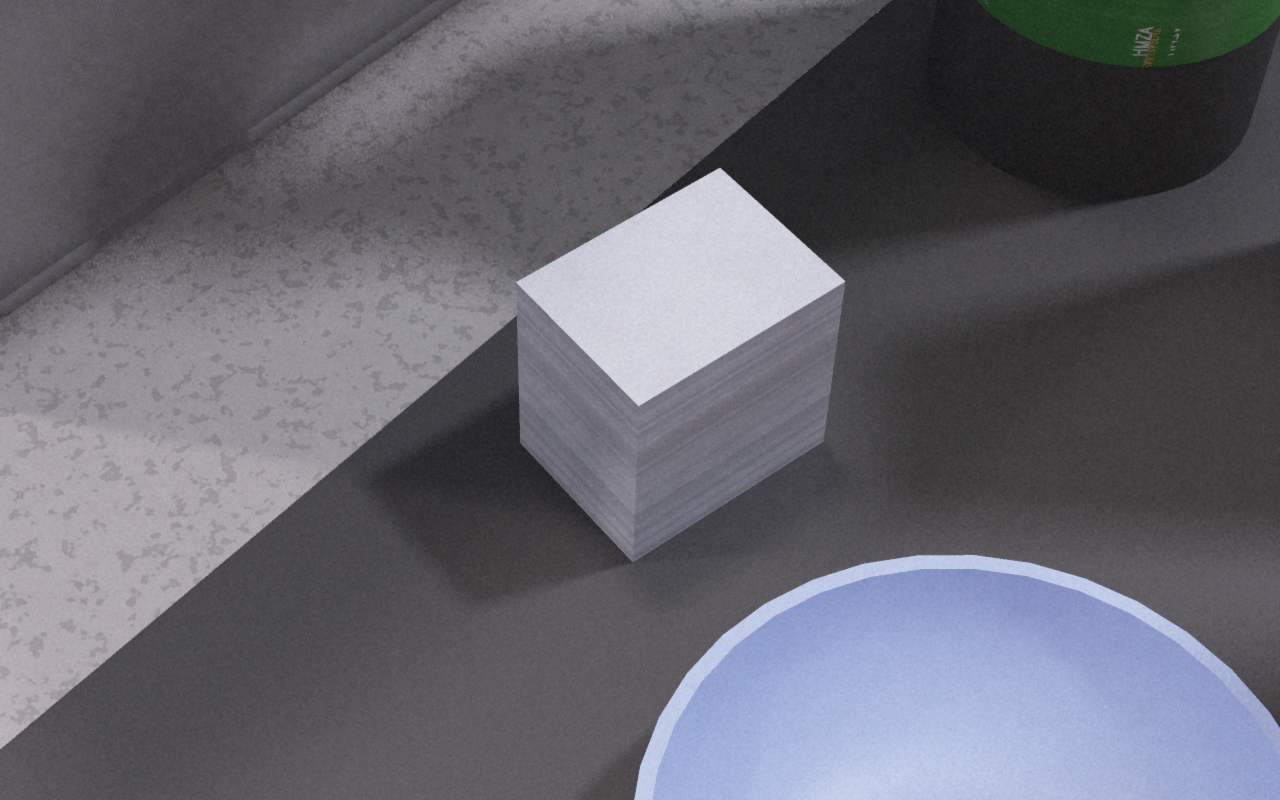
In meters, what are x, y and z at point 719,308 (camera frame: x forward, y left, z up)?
(0.441, -0.015, 0.017)

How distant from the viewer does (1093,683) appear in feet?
1.409

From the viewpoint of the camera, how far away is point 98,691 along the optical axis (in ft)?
1.454

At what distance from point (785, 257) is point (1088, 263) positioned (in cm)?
9.7

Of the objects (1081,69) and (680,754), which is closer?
(680,754)

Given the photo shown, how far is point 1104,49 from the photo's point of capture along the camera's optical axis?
0.495 m

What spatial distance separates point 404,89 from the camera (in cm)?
54.5

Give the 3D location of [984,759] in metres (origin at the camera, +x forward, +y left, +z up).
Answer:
(0.433, -0.063, -0.066)

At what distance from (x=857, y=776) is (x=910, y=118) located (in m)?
0.176

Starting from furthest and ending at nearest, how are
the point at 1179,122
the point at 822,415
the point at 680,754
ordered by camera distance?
the point at 1179,122, the point at 822,415, the point at 680,754

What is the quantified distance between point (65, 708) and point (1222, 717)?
211 millimetres

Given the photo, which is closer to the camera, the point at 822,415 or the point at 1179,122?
the point at 822,415

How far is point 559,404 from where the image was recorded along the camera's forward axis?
0.455m

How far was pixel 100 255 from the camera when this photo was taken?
0.511 m

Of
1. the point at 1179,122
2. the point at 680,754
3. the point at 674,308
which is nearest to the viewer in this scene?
the point at 680,754

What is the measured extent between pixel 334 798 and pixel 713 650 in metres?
0.076

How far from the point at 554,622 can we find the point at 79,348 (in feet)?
0.396

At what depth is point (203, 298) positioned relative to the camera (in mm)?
504

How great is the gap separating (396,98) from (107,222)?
0.251 ft

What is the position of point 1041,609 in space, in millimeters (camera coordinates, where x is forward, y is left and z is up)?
(429, -73, -38)

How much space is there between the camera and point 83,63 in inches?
16.51

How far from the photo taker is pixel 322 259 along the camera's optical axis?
512 mm
